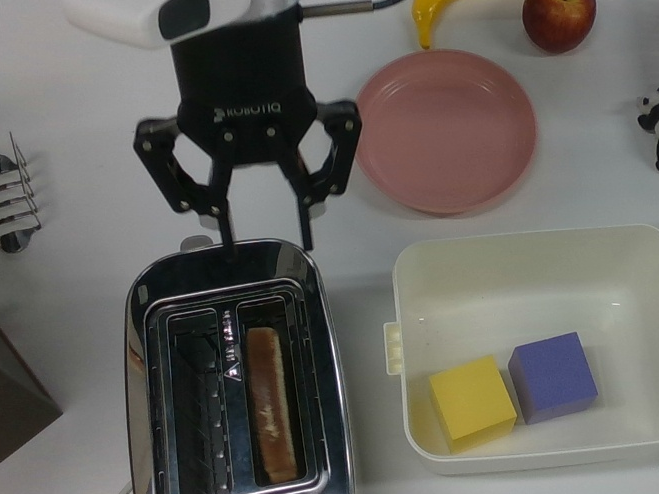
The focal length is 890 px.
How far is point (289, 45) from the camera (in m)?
0.511
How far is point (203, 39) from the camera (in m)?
0.487
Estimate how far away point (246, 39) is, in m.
0.489
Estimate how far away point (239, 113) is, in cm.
54.1
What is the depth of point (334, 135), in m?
0.561
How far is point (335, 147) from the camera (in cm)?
56.5
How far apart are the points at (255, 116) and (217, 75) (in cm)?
5.0
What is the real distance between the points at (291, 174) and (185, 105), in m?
0.077
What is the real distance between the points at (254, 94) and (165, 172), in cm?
8.8
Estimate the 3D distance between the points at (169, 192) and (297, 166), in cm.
8.2
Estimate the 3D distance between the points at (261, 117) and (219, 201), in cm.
6.6
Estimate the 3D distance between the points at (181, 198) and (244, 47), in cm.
12.3
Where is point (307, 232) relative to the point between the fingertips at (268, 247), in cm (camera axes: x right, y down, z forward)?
2.9, -1.0, -1.4
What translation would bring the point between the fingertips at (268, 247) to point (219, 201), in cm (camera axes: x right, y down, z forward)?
-2.3, -3.1, -4.2
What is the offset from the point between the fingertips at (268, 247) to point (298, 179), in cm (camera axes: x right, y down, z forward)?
2.7, -4.5, -4.2
